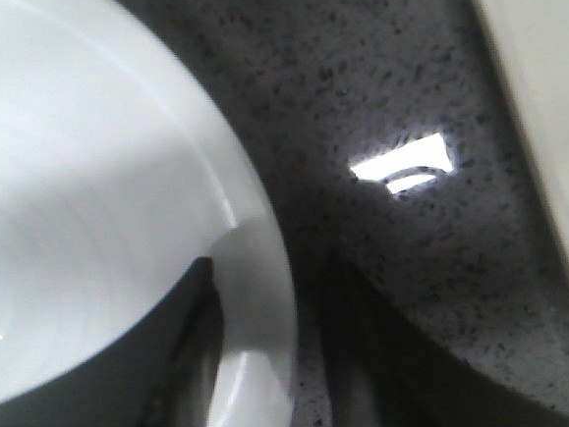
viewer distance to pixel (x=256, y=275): 115mm
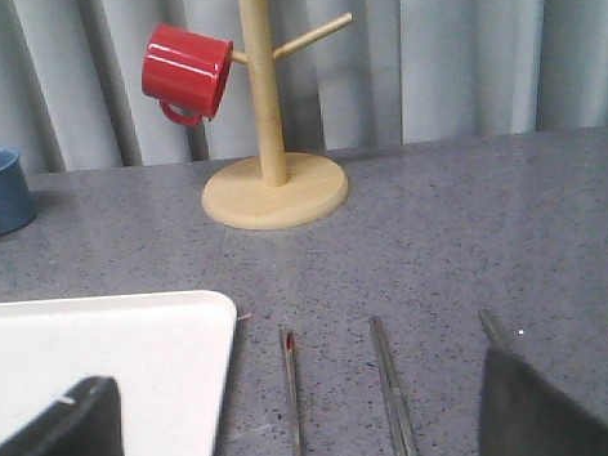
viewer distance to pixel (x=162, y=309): 489mm
